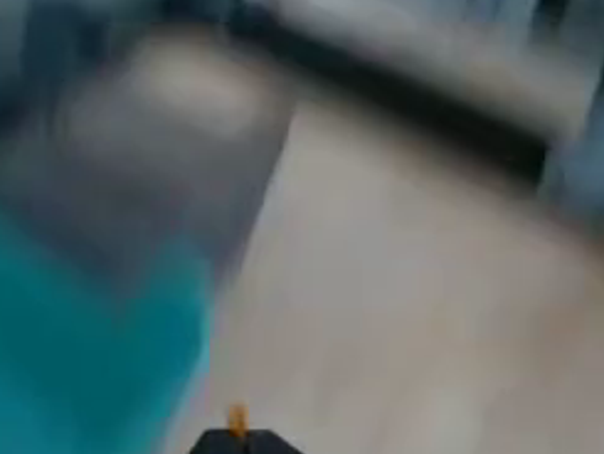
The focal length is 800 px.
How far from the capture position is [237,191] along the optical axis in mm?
454

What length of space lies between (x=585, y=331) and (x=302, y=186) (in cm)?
17.3

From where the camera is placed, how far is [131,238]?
1.262 ft

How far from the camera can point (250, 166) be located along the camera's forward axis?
475 mm

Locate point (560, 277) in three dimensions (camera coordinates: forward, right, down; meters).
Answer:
(0.474, 0.140, 0.030)

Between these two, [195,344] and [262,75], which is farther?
[262,75]

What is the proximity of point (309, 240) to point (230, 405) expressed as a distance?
12.6cm

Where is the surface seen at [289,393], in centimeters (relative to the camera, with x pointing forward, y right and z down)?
(37.1, -0.6, 7.7)

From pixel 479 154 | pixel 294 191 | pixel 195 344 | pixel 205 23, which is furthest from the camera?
pixel 205 23

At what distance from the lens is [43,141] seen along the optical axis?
1.522 ft

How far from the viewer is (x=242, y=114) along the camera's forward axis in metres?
0.535

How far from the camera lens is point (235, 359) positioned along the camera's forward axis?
37.9 cm

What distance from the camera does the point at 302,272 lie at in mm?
434

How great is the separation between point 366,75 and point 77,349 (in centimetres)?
33.6

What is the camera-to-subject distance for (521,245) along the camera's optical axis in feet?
1.607

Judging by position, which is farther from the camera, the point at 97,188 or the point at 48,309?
the point at 97,188

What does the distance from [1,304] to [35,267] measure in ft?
0.114

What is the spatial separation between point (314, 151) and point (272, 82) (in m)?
0.078

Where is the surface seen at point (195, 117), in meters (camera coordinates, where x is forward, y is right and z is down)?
(0.515, -0.069, -0.069)

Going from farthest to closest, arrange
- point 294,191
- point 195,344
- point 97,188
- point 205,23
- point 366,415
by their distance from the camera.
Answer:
point 205,23 → point 294,191 → point 97,188 → point 366,415 → point 195,344

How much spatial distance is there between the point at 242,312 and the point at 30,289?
0.395ft

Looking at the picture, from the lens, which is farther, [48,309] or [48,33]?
[48,33]

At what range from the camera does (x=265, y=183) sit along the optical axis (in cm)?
47.6
